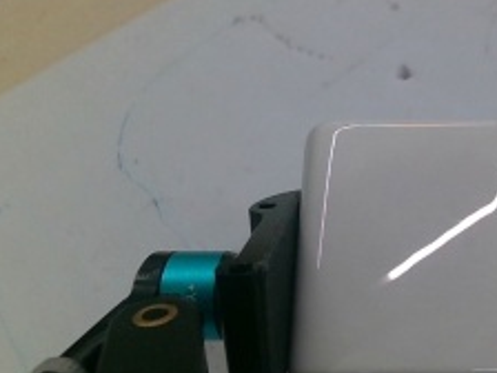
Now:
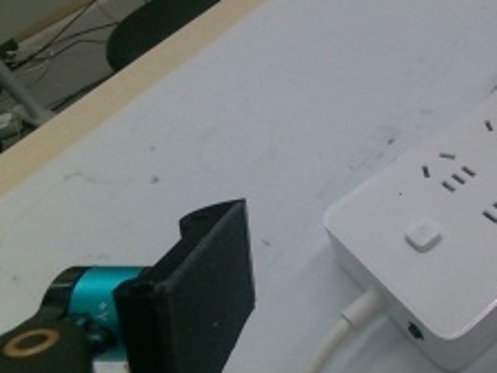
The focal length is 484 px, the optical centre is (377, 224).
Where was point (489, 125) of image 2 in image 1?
out of view
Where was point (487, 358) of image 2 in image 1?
out of view
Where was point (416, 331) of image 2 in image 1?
out of view
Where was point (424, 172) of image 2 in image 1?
out of view
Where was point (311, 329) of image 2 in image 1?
out of view
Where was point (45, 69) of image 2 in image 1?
out of view
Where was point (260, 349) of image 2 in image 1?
out of view
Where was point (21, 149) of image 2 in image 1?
out of view
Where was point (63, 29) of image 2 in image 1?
out of view
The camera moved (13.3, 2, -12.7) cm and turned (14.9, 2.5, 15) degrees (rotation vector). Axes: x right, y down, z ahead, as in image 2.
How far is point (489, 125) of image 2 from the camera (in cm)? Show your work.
Match in image 1: out of view, so can't triangulate
Depth by eye: about 23.8 cm
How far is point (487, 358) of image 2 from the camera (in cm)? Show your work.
Match in image 1: out of view, so can't triangulate
Depth by eye: about 19.6 cm
